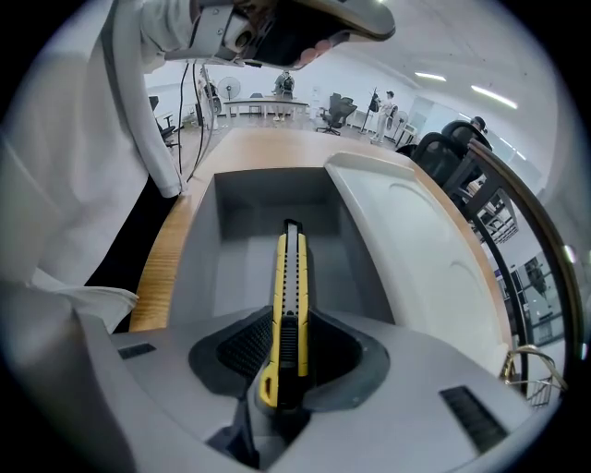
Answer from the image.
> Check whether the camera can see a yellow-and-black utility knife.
yes
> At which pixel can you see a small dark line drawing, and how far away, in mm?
can't see any small dark line drawing
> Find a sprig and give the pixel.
sprig not visible
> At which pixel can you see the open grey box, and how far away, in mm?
[241, 213], 161 mm
